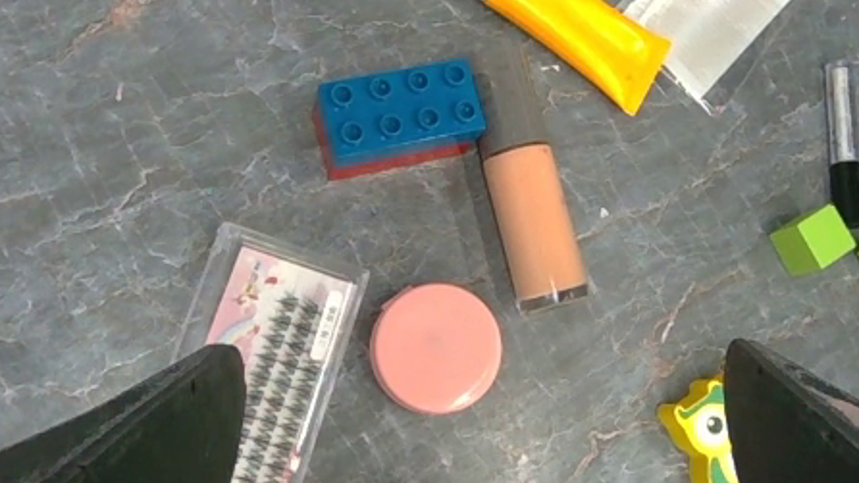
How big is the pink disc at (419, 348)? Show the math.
Real size ~ 5.5 cm
Edges: (370, 348), (501, 348)
Apparent size = 501 - 370 = 131 px
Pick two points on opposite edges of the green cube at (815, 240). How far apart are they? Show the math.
Real size ~ 3.4 cm
Edges: (780, 258), (846, 226)
Apparent size = sqrt((846 - 780)**2 + (258 - 226)**2) = 73 px
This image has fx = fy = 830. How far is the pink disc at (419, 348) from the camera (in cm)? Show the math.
Distance = focal length * real size / apparent size = 830 * 5.5 / 131 = 34.8 cm
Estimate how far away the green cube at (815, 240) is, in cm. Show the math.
Distance = focal length * real size / apparent size = 830 * 3.4 / 73 = 38.7 cm
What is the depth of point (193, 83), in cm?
35.5
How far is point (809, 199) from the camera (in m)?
0.431
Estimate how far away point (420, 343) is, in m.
0.347
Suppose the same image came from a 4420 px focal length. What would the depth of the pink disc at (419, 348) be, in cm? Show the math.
Distance = focal length * real size / apparent size = 4420 * 5.5 / 131 = 185.6 cm
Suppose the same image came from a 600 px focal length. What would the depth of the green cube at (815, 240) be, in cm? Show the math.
Distance = focal length * real size / apparent size = 600 * 3.4 / 73 = 27.9 cm
